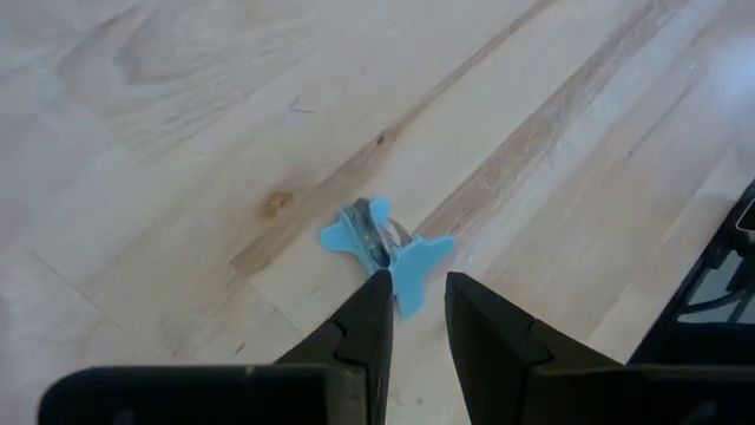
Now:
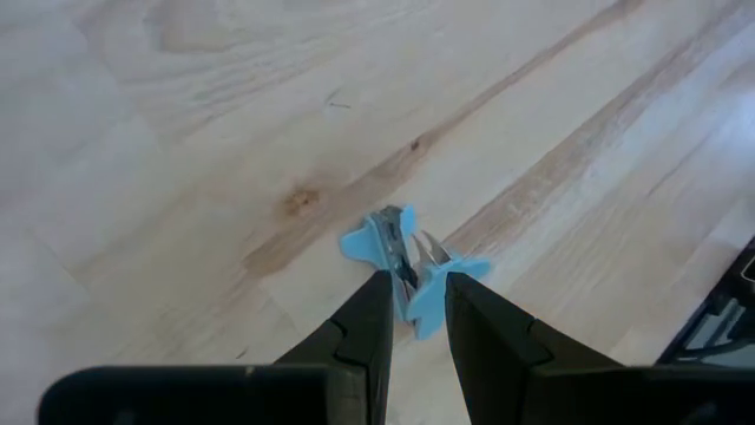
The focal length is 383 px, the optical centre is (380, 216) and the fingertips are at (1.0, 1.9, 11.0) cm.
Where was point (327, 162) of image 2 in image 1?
[297, 165]
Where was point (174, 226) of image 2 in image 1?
[162, 239]
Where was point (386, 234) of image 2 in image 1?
[361, 225]
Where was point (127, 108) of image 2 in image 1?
[108, 140]
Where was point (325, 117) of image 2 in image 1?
[289, 125]
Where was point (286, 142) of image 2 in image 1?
[256, 152]
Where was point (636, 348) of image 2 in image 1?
[633, 310]
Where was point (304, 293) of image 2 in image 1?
[291, 287]
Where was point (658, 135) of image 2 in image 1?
[631, 98]
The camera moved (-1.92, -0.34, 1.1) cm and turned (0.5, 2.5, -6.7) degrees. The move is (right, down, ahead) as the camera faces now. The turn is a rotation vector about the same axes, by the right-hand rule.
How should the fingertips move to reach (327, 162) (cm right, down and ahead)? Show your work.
Match in image 1: (297, 165)
Lens distortion: small
With the camera's turn undone = (297, 165) rotated by (-0.5, -2.5, 6.7) degrees = (286, 157)
Disparity in x = 286 - 327 = -41 px
Pixels from centre = 286 - 380 = -94 px
Depth = (focal length · move right - pixels from centre · move ahead) / disparity = (383 · (-1.92) - (-94) · 1.1) / (-41) = (-735.36 - (-103.4)) / (-41) = -631.96 / (-41) = 15.4 cm
Right of the camera = (x - centre x) · depth / focal length = (327 - 380) · 15.4 / 383 = -2.1 cm
Down from the camera = (y - centre y) · depth / focal length = (162 - 216) · 15.4 / 383 = -2.2 cm
From the fingertips = (right, down, depth) - fingertips = (-2.1, -2.2, 15.4) - (1.0, 1.9, 11.0) = (-3.1, -4.1, 4.4) cm
Between the fingers? no
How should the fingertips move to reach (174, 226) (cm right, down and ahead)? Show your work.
Match in image 1: (162, 239)
Lens distortion: small
With the camera's turn undone = (162, 239) rotated by (-0.5, -2.5, 6.7) degrees = (138, 216)
Disparity in x = 138 - 174 = -36 px
Pixels from centre = 138 - 380 = -242 px
Depth = (focal length · move right - pixels from centre · move ahead) / disparity = (383 · (-1.92) - (-242) · 1.1) / (-36) = (-735.36 - (-266.2)) / (-36) = -469.16 / (-36) = 13.0 cm
Right of the camera = (x - centre x) · depth / focal length = (174 - 380) · 13.0 / 383 = -7.0 cm
Down from the camera = (y - centre y) · depth / focal length = (226 - 216) · 13.0 / 383 = 0.3 cm
From the fingertips = (right, down, depth) - fingertips = (-7.0, 0.3, 13.0) - (1.0, 1.9, 11.0) = (-8.0, -1.6, 2.0) cm
Between the fingers? no
